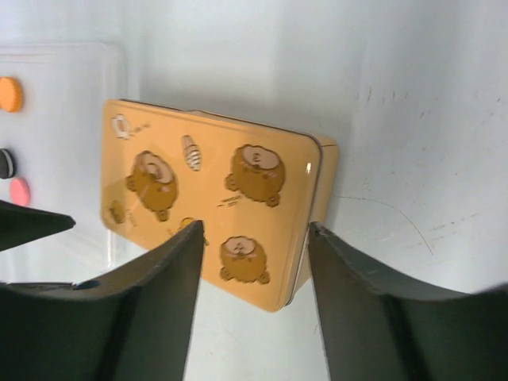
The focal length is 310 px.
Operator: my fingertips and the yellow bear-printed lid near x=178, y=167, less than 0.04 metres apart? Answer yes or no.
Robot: no
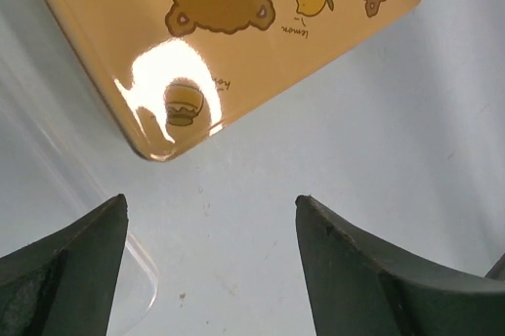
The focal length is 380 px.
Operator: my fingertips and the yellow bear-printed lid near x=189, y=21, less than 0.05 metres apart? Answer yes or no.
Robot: no
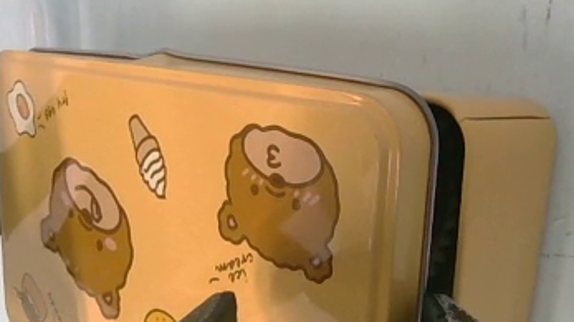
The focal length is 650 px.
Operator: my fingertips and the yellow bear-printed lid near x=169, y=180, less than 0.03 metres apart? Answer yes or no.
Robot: no
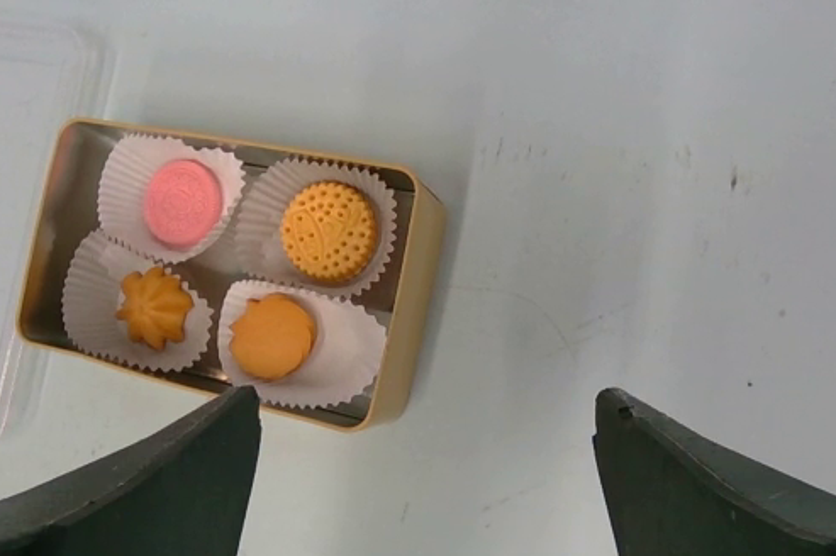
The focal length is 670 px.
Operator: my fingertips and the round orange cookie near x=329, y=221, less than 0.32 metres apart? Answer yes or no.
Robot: yes
